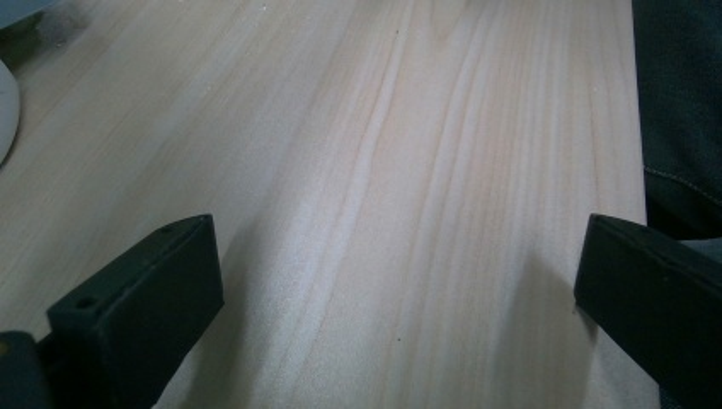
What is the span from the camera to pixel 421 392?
89 mm

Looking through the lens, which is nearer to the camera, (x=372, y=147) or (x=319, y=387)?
(x=319, y=387)

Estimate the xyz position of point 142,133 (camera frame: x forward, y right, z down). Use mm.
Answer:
(122, -72, -24)

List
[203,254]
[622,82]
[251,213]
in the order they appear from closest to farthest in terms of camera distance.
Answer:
[203,254] < [251,213] < [622,82]

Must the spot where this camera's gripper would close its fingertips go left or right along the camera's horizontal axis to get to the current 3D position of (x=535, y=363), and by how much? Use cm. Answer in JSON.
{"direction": "right", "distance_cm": 3.4}

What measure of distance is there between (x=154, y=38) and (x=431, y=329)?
14.5 cm

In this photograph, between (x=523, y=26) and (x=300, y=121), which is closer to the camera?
(x=300, y=121)

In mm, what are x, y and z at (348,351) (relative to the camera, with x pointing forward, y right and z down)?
(93, -3, 37)

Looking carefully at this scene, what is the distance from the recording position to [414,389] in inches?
3.51

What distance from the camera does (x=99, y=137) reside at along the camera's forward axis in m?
0.121

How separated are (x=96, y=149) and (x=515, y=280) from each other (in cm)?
13.5

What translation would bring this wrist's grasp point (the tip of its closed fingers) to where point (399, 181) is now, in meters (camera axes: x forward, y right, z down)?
(0.002, 0.002, -0.015)

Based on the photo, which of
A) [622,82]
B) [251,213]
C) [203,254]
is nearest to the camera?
[203,254]

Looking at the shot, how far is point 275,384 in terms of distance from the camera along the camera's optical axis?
0.292 ft

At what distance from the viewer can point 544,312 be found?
9.8cm

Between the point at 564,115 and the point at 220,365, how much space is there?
0.133 meters

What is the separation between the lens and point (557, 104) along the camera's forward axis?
0.427 ft

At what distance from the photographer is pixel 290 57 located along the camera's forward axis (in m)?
0.138

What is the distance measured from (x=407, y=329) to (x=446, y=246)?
26mm

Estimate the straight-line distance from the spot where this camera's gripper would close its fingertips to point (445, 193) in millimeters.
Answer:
20

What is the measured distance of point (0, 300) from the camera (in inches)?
3.80

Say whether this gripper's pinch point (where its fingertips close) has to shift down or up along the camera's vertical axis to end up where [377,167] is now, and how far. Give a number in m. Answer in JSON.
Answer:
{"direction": "up", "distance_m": 0.019}

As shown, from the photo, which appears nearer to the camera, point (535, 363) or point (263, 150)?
point (535, 363)

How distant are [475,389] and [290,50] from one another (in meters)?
0.128

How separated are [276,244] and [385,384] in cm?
4.7

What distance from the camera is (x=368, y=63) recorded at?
13.7cm

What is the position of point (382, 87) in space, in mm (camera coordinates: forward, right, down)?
(132, 8, -42)
